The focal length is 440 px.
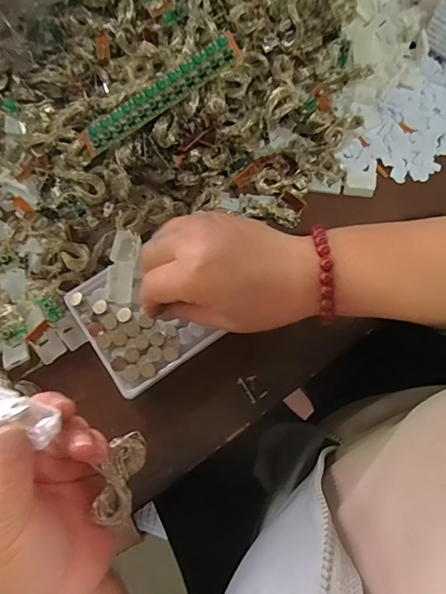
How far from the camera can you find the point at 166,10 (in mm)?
341

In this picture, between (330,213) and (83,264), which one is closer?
(83,264)

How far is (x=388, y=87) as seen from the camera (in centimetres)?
40.9

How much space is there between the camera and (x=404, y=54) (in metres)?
0.435

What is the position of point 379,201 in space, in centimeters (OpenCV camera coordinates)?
(13.7, -8.4, 38.7)

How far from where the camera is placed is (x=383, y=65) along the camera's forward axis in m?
0.413

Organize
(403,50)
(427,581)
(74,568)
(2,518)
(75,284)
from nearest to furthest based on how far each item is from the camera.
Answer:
(427,581)
(2,518)
(74,568)
(75,284)
(403,50)

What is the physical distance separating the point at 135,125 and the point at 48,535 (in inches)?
10.31

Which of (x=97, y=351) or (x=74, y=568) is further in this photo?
(x=97, y=351)

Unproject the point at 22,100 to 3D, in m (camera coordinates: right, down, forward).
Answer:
(-0.180, -0.177, 0.397)

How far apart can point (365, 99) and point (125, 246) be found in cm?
26.0

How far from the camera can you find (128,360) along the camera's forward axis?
0.321 m

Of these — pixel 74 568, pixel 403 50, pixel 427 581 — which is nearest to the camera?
pixel 427 581

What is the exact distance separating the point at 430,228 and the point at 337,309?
0.246ft

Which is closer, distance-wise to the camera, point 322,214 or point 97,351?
point 97,351

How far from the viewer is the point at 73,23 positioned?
39.5 cm

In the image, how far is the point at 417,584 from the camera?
17.8 centimetres

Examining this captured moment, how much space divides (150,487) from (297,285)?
0.175m

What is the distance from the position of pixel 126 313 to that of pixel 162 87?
0.163m

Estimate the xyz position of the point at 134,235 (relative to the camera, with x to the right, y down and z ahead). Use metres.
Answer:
(-0.069, -0.049, 0.345)

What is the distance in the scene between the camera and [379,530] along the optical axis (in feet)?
0.679

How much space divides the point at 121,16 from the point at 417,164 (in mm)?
286

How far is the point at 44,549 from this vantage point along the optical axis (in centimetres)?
22.0
